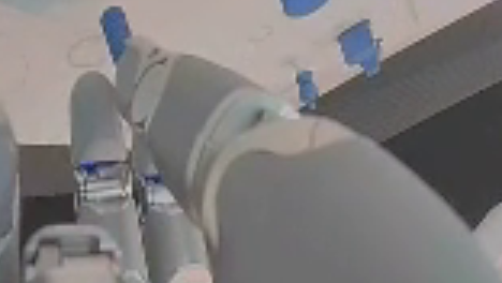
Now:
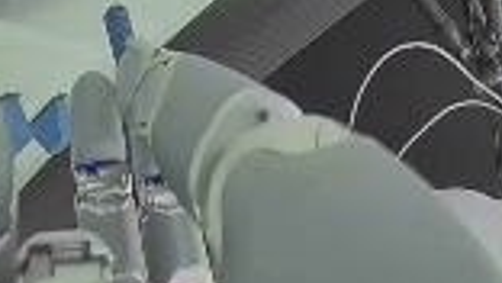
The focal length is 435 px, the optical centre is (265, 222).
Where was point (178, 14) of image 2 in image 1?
[450, 15]
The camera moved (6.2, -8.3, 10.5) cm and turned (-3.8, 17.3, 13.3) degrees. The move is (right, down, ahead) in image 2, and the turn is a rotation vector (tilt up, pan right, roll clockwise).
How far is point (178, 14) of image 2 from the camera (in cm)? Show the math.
Same point in image 1: (450, 15)
Lens distortion: too large to triangulate
Depth by eye: about 22.9 cm
